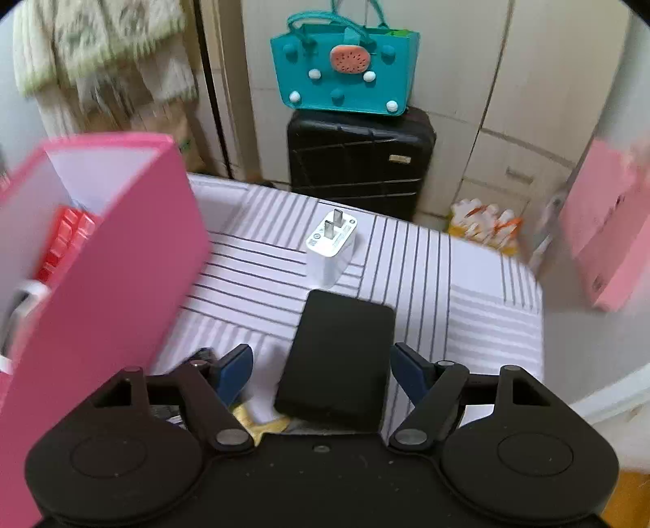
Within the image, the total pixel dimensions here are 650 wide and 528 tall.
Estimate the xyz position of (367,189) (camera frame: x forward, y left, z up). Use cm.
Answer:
(75.4, -12.0, 23.7)

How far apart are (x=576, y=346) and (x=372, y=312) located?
688 millimetres

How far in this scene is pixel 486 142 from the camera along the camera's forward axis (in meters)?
0.74

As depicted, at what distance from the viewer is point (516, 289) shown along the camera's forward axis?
0.24 m

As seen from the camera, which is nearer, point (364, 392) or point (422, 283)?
point (364, 392)

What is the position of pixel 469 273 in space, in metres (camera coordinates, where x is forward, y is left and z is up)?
(0.242, -0.129, 0.006)

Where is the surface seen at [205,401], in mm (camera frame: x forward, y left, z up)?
(69, 30, -31)

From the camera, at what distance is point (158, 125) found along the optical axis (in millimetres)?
872

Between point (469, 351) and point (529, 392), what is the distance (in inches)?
5.72

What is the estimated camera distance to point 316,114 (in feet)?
2.17

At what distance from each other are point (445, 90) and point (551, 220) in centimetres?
50.8

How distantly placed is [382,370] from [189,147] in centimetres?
116.7

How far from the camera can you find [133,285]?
0.15 metres

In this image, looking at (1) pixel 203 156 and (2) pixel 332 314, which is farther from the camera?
(1) pixel 203 156

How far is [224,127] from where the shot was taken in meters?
1.10

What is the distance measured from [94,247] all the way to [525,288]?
1.070ft

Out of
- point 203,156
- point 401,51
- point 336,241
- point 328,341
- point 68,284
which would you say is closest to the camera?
point 68,284

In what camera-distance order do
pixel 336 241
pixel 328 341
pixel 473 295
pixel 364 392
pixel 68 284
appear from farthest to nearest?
1. pixel 473 295
2. pixel 336 241
3. pixel 328 341
4. pixel 364 392
5. pixel 68 284

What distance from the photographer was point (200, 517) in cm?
3.4

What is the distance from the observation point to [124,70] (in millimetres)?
846

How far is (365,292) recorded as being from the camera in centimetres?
23.0

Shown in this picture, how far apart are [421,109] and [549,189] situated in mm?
511
